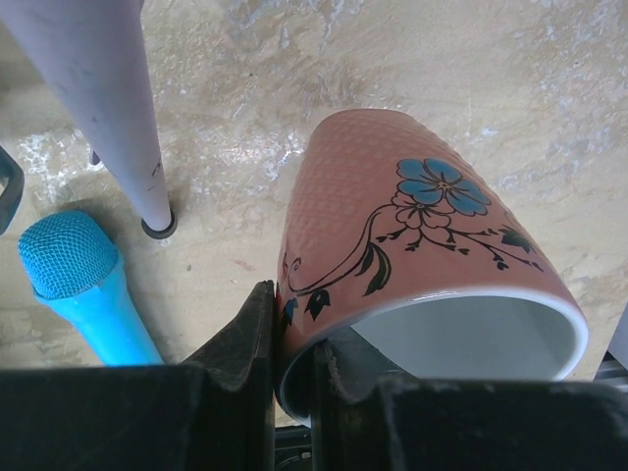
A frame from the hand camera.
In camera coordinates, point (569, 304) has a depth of 9.5 cm.
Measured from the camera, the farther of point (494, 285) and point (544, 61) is point (544, 61).
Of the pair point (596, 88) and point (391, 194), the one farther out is point (596, 88).
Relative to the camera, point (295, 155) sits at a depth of 23.8 cm.
